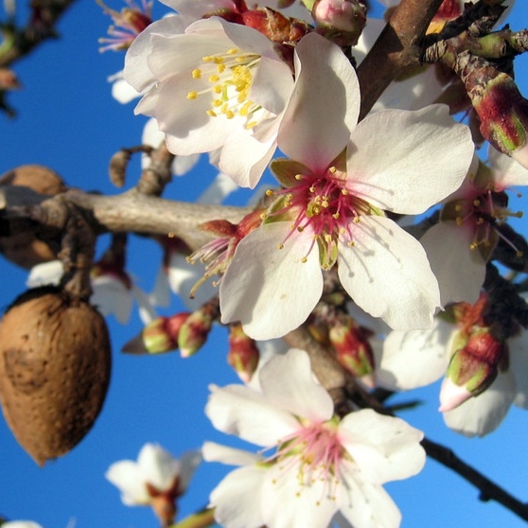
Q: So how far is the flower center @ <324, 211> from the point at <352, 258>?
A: 0.8 cm.
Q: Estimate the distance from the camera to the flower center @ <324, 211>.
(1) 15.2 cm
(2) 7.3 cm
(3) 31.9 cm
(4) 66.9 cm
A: 1
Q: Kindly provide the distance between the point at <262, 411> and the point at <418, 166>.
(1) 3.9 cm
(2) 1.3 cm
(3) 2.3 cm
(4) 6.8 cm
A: 4
